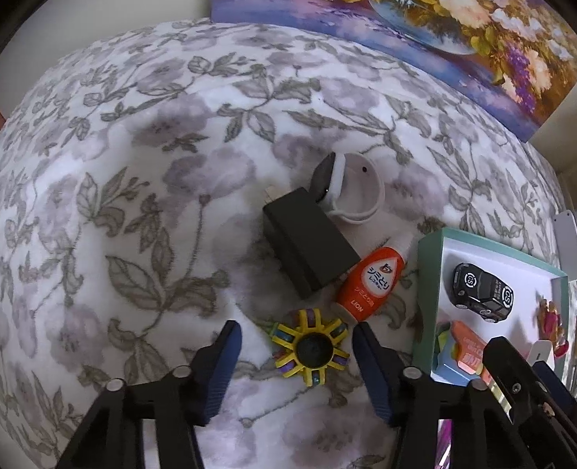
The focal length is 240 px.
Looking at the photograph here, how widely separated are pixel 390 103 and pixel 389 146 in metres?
0.056

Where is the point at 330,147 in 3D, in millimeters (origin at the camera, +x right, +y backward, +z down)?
(33, -182, -70)

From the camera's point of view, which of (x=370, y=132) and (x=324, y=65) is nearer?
(x=370, y=132)

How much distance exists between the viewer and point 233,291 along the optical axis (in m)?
0.142

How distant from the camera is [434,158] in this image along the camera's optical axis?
0.197 meters

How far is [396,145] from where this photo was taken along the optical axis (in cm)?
19.4

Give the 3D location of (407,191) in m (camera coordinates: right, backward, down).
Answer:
(0.096, -0.178, -0.037)

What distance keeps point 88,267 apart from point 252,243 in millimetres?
130

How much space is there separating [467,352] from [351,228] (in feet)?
0.411

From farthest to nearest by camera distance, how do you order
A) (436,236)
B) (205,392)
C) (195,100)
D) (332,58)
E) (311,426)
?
(332,58)
(195,100)
(436,236)
(311,426)
(205,392)

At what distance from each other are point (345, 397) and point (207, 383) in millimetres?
104

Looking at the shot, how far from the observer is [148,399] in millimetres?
56

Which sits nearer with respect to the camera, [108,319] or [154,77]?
[108,319]

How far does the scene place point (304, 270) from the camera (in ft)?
0.363

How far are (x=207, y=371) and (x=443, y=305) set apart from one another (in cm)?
16.7

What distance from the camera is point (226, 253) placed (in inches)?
5.87

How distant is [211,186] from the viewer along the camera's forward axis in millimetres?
163

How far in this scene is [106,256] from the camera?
0.139 metres

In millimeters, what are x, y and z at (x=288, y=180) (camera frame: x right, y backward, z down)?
(0, -170, -39)

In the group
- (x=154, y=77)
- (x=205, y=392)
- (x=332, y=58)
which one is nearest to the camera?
(x=205, y=392)

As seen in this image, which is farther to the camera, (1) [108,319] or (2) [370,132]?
(2) [370,132]

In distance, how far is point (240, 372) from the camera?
0.415ft

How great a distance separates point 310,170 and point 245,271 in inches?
3.41
